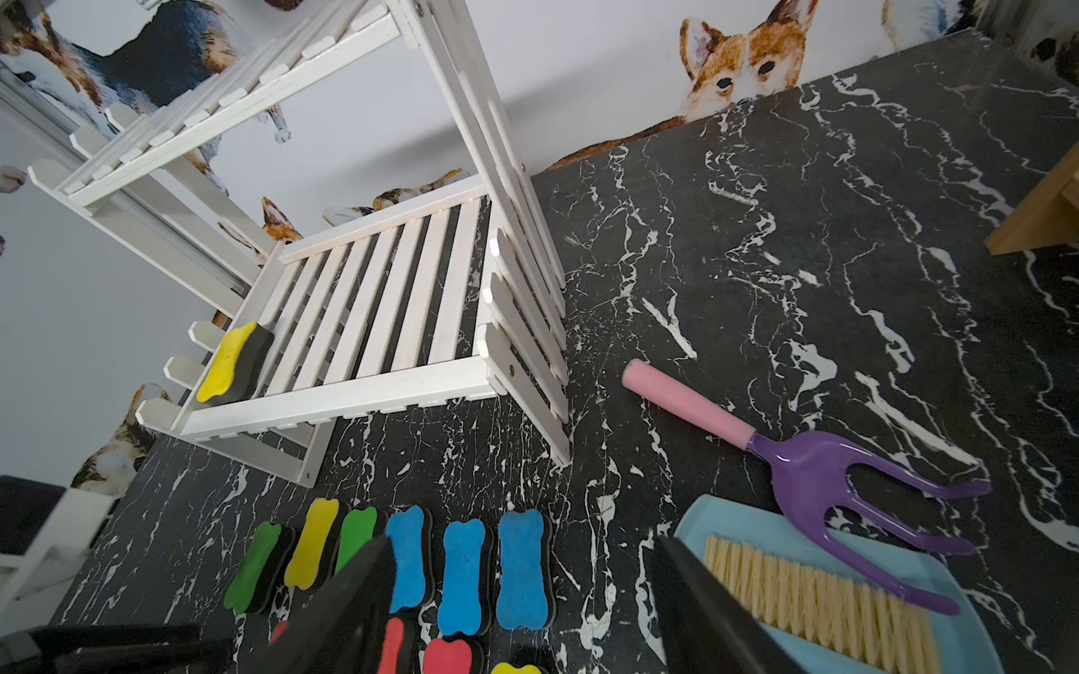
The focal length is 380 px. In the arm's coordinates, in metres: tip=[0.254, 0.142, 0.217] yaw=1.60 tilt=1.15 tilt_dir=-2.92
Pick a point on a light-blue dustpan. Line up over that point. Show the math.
Light-blue dustpan: pixel (721, 518)
Where the gripper would land: (651, 617)
Offset right in the picture ≈ 0.057 m
Offset up in the picture ≈ 0.051 m
Picture right, in the arm's axes = (cos(yaw), sin(yaw)) = (cos(1.60), sin(1.60)) = (-0.029, 1.000)
Picture up, in the arm's axes = (-sin(yaw), cos(yaw)) = (-1.000, -0.029)
Move = offset right × picture right + offset up × picture up = 0.057 × (-0.029, 1.000) + 0.051 × (-1.000, -0.029) = (-0.053, 0.056) m
Target = tip + move = (0.254, 0.142) + (-0.053, 0.056) = (0.201, 0.198) m
Distance to move = √((-0.053)² + 0.056²) = 0.077 m
Lined up to begin with (within 0.02 m)? 0.077 ≥ 0.02, so no
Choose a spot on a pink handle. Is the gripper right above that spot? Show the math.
Pink handle: pixel (642, 377)
Where the gripper would land: (651, 617)
Offset right in the picture ≈ 0.024 m, ignoring height (the point only appears left of the landing spot because of the viewpoint)
Offset up in the picture ≈ 0.151 m
Picture right, in the arm's axes = (cos(yaw), sin(yaw)) = (cos(1.60), sin(1.60)) = (-0.029, 1.000)
Picture up, in the arm's axes = (-sin(yaw), cos(yaw)) = (-1.000, -0.029)
Move = offset right × picture right + offset up × picture up = 0.024 × (-0.029, 1.000) + 0.151 × (-1.000, -0.029) = (-0.152, 0.020) m
Target = tip + move = (0.254, 0.142) + (-0.152, 0.020) = (0.102, 0.162) m
Distance to move = √((-0.152)² + 0.020²) = 0.153 m
Lined up (within 0.02 m)? 0.153 ≥ 0.02, so no
